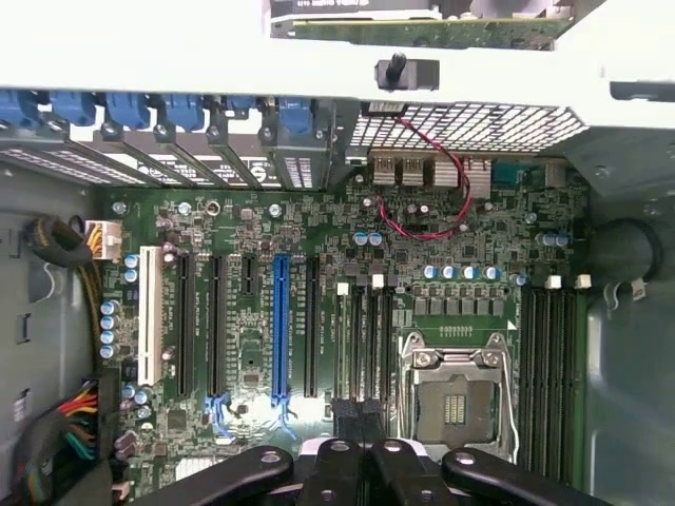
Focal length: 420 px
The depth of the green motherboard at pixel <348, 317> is 275 mm.
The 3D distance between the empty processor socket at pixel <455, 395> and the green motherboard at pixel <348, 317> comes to 89 mm.
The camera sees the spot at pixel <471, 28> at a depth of 221 mm.
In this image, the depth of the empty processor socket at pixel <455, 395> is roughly 277 mm.
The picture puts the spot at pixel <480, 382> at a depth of 278 mm.
